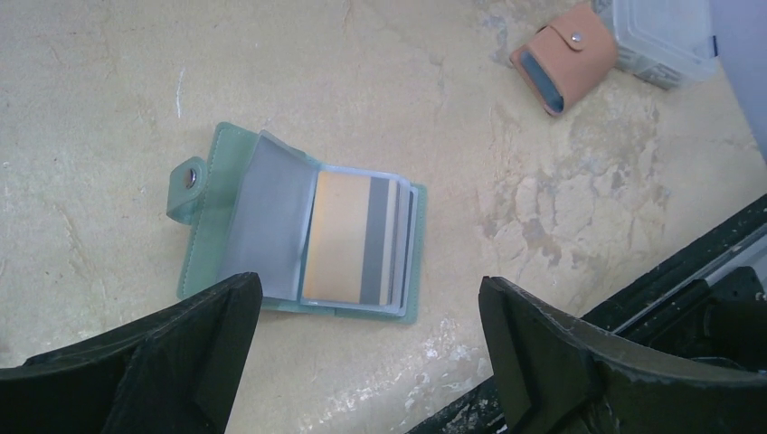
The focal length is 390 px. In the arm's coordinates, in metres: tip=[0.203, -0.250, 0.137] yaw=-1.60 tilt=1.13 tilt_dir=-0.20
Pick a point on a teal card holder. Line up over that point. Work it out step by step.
Teal card holder: at (203, 235)
Where the gripper would land: (315, 297)
Gap right in the image: about -0.067 m
Gap up in the image: about 0.030 m
Image right, in the arm's axes = (cos(yaw), sin(yaw)) = (cos(-1.60), sin(-1.60)) = (-0.029, -1.000)
Image up, in the arm's axes = (-sin(yaw), cos(yaw)) = (1.000, -0.029)
Move = gap right * image right + gap up * image up = -0.067 * (-0.029, -1.000) + 0.030 * (1.000, -0.029) = (0.032, 0.066) m
New position = tip + move = (0.203, -0.250) + (0.032, 0.066) = (0.235, -0.184) m
Length of the move = sqrt(0.032^2 + 0.066^2) = 0.073 m
Already lined up (within 0.02 m)? 0.073 >= 0.02, so no
